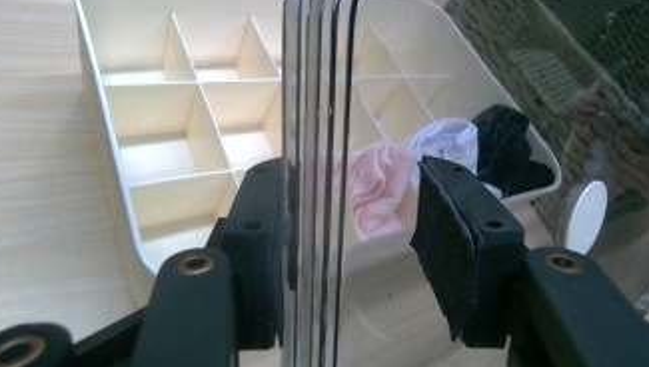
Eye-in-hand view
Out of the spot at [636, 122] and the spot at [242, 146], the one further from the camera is the spot at [242, 146].
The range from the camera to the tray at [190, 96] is 258 mm.
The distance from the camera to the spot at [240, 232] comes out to 73 mm.
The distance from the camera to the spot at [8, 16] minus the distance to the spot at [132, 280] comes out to 65 mm.
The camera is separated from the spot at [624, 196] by 252 mm.
